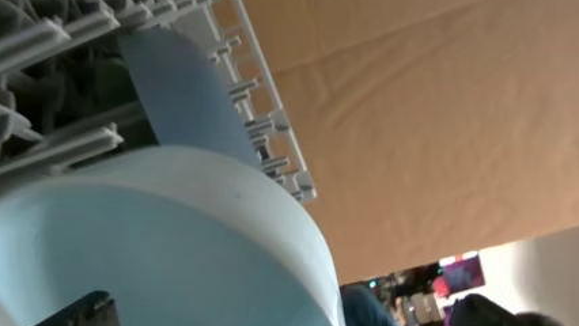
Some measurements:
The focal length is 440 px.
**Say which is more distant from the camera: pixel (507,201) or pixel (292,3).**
pixel (507,201)

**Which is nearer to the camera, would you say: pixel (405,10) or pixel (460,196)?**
pixel (405,10)

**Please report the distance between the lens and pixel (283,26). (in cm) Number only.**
63.2

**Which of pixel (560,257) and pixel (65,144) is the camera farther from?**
pixel (560,257)

